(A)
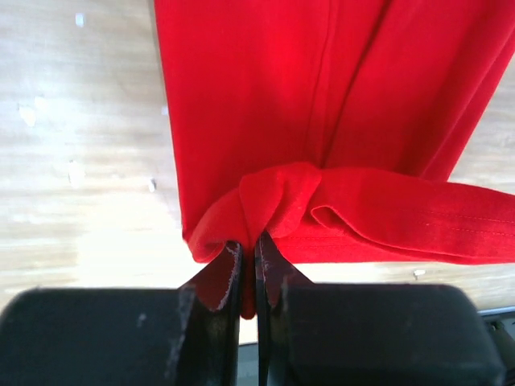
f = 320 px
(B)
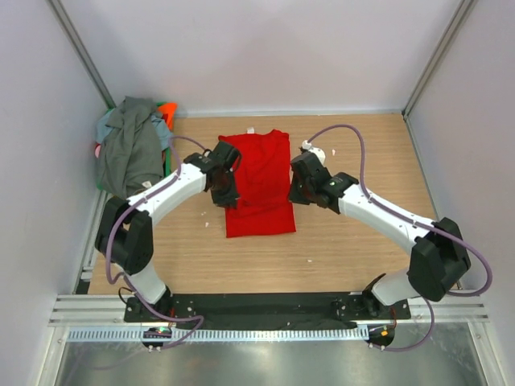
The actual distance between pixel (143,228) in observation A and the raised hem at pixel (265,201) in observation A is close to 0.13 m.
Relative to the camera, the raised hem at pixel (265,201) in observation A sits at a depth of 0.14 m.
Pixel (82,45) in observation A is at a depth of 0.16 m.
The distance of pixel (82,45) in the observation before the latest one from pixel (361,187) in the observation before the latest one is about 0.16 m.
